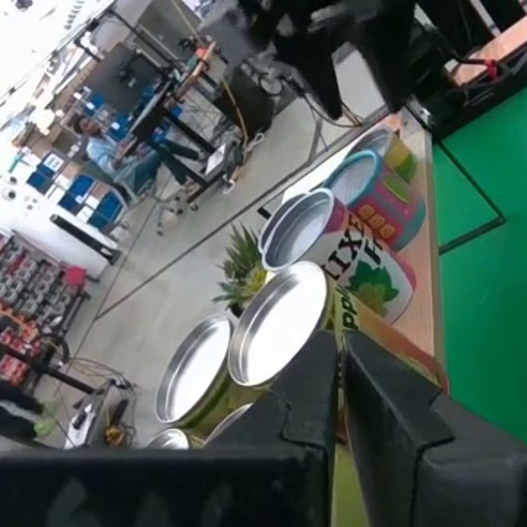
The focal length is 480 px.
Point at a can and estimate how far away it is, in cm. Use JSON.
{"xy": [365, 183], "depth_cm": 33.3}
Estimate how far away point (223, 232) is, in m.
3.689
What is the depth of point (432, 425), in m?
0.064
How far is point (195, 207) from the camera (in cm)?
464.0
